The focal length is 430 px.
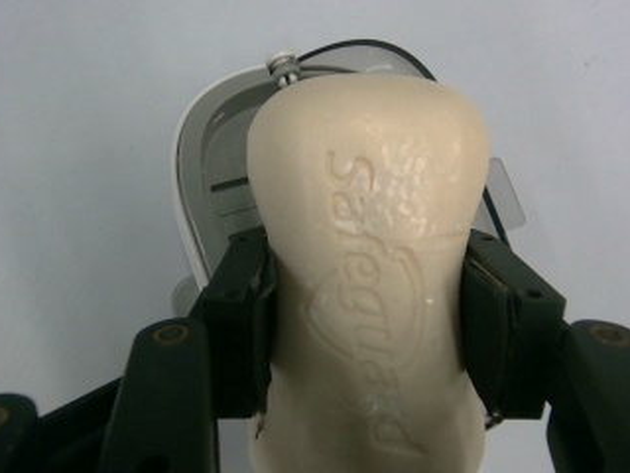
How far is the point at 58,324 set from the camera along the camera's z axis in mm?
163

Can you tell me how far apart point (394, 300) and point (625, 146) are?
0.592 ft

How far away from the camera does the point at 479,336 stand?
8.0cm

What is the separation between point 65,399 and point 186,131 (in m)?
0.113

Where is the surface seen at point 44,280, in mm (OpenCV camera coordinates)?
(-103, 17, 165)

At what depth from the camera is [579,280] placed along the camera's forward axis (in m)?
0.183

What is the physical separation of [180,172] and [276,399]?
67mm

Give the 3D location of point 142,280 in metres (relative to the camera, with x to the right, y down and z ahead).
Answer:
(-0.067, 0.017, 0.168)

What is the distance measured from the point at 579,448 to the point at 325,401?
42 millimetres

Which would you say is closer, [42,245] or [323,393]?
[323,393]

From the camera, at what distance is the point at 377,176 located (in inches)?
3.04

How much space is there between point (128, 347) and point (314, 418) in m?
0.109

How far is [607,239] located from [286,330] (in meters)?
0.171

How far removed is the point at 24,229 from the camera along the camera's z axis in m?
0.167

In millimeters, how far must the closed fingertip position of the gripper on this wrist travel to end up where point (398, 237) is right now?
34

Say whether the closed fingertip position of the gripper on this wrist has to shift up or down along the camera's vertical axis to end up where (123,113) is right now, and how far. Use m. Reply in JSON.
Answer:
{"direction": "up", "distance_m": 0.057}

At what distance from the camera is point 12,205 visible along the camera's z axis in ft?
0.550

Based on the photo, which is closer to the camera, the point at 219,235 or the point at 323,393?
the point at 323,393

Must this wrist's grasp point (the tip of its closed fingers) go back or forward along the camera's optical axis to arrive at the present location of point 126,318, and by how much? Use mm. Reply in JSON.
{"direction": "forward", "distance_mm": 53}

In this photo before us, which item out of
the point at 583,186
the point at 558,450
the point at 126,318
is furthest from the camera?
the point at 583,186

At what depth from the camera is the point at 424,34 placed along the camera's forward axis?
0.627 ft

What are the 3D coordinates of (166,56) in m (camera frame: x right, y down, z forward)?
(-0.062, -0.075, 0.180)

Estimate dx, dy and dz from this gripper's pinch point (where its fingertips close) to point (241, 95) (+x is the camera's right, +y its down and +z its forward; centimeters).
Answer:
(-3.2, -4.4, 0.3)

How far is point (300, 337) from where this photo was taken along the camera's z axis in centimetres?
8.2

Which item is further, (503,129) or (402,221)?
(503,129)

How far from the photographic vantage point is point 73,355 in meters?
0.163

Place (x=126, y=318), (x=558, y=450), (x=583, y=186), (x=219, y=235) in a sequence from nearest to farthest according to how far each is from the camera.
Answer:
1. (x=558, y=450)
2. (x=219, y=235)
3. (x=126, y=318)
4. (x=583, y=186)
